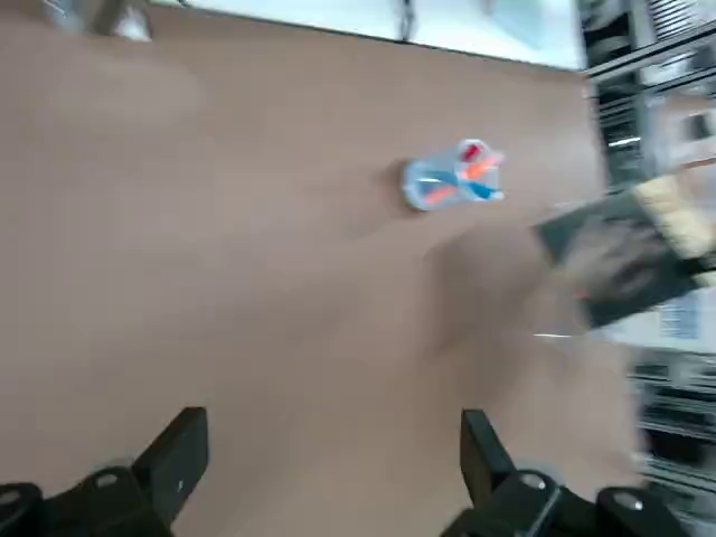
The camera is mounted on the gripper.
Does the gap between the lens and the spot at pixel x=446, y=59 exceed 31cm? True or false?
true
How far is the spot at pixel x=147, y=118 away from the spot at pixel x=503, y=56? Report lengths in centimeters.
74.2cm
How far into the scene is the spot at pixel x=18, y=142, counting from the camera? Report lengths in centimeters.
34.7cm
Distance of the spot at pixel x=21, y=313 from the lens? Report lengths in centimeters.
34.2cm
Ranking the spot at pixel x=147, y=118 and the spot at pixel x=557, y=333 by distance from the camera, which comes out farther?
the spot at pixel x=557, y=333
